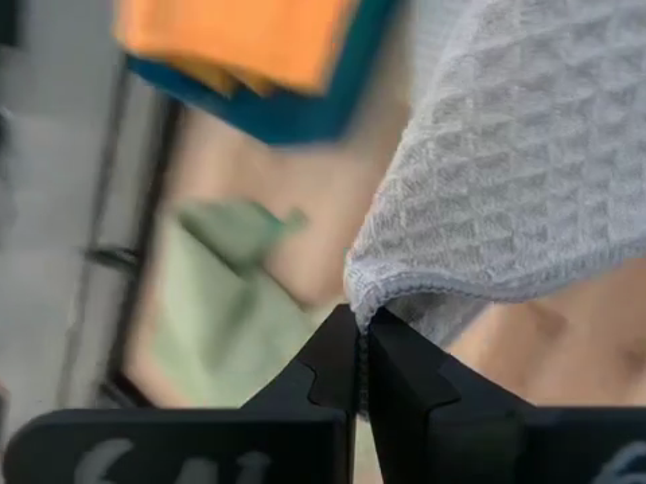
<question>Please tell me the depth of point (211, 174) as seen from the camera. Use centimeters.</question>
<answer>40.0 centimeters</answer>
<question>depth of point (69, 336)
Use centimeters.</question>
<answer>215.6 centimeters</answer>
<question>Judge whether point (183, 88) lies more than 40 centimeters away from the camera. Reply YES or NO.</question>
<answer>NO</answer>
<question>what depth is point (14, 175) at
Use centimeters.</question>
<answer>232.9 centimeters</answer>
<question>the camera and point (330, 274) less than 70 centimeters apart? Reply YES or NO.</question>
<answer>YES</answer>
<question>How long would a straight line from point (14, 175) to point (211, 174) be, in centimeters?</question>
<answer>251.6 centimeters</answer>
